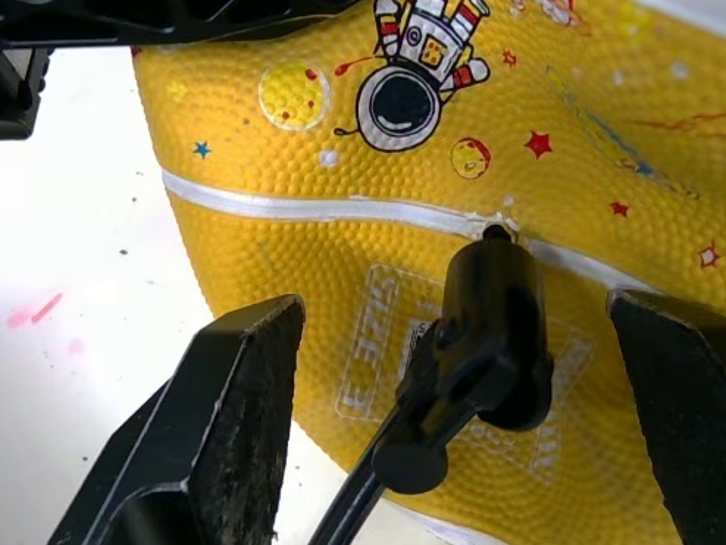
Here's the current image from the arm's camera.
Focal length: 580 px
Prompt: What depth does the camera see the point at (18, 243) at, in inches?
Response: That's 9.2 inches.

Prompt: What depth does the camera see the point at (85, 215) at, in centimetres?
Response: Depth: 23.3 centimetres.

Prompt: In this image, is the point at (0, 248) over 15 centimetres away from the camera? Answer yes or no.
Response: yes

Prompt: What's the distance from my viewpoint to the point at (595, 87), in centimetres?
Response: The depth is 7.9 centimetres.

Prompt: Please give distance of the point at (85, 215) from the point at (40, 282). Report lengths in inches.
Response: Best guess: 1.2 inches.

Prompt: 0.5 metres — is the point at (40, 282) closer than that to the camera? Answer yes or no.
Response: yes

